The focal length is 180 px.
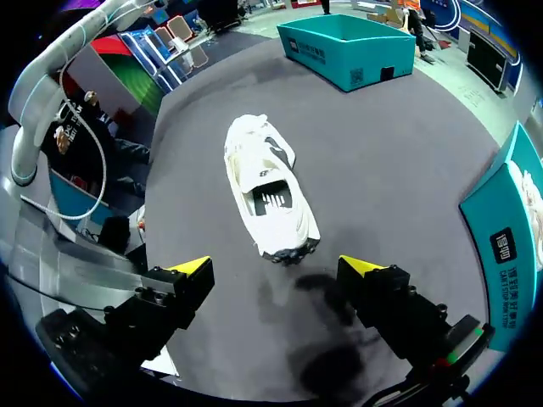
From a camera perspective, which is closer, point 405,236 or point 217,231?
point 405,236

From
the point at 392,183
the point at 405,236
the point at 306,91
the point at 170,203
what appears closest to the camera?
the point at 405,236

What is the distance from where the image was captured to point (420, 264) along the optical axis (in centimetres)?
18.8

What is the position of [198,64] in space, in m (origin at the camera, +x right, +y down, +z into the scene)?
(-1.916, -3.231, 3.294)

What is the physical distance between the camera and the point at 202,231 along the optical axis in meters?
0.312

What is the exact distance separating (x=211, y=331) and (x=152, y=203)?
34.4 cm

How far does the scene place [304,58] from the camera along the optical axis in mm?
439

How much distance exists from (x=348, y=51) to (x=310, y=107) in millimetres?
165

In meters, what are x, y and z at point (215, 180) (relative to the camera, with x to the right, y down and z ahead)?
(-0.122, -0.031, 0.356)

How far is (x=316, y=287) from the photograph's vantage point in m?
0.224

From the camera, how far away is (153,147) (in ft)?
1.685

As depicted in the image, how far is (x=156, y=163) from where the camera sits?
0.464m

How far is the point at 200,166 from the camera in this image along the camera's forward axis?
0.389 m

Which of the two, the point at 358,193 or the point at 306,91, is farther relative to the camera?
the point at 306,91

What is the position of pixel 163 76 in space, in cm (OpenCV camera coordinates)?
(-312.1, -330.1, 347.2)

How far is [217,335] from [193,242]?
17.7 centimetres

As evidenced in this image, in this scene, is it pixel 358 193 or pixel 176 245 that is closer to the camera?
pixel 358 193

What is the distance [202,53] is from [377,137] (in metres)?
5.225

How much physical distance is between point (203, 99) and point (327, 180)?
540 mm

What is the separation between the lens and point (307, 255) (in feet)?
0.813

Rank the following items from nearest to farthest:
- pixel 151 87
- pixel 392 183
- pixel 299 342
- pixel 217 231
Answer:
pixel 299 342, pixel 392 183, pixel 217 231, pixel 151 87

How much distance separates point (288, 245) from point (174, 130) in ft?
1.820

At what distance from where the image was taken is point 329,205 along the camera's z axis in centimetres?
27.1
